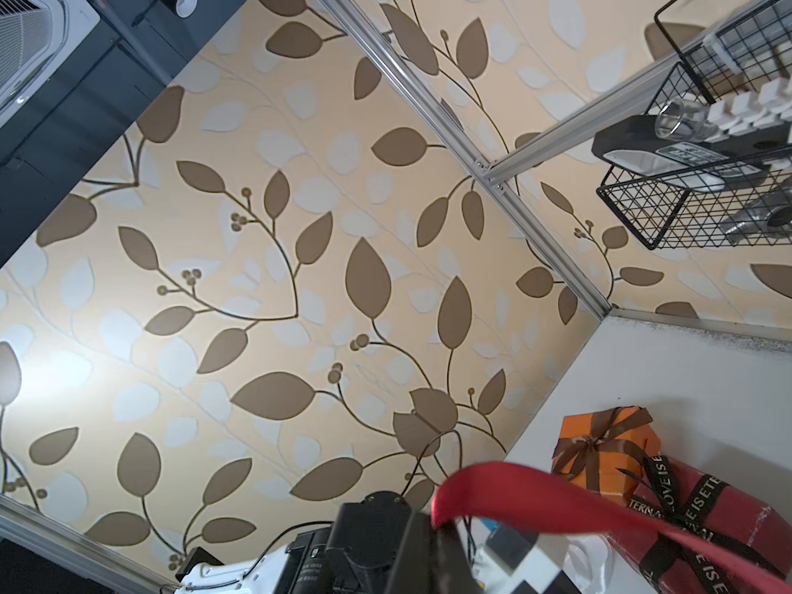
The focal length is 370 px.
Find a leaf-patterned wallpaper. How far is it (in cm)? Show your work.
Location: (251, 343)
Endpoints: (89, 536), (446, 151)
Apparent size = sqrt((446 - 89)^2 + (536 - 151)^2) = 525 px
Actual size ≈ 103.4 cm
Distance from the camera = focal length * actual size / apparent size = 370 * 103.4 / 525 = 72.9 cm
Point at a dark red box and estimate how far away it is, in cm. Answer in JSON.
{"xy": [741, 516], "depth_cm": 38.5}
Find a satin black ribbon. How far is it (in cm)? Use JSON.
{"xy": [577, 450], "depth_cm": 59.5}
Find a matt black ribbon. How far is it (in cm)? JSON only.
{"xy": [686, 516], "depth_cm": 42.2}
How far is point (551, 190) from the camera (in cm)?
70.1
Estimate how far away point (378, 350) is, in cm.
82.7
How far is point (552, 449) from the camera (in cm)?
76.1
